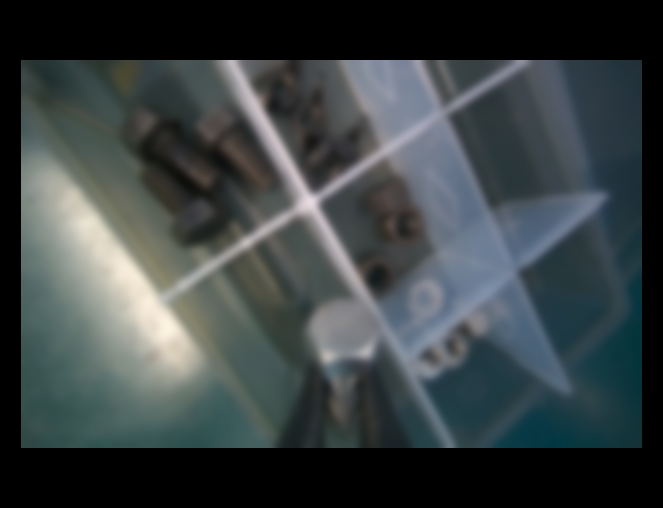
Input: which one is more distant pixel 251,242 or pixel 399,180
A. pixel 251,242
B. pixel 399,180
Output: B.
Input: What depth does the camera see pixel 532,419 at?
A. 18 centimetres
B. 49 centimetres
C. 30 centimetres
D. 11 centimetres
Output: A.
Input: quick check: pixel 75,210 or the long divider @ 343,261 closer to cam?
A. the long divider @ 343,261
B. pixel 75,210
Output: A.
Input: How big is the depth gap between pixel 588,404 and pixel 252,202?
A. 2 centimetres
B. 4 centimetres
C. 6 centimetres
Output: C.
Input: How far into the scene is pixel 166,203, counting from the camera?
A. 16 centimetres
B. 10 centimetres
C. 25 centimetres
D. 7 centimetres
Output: B.
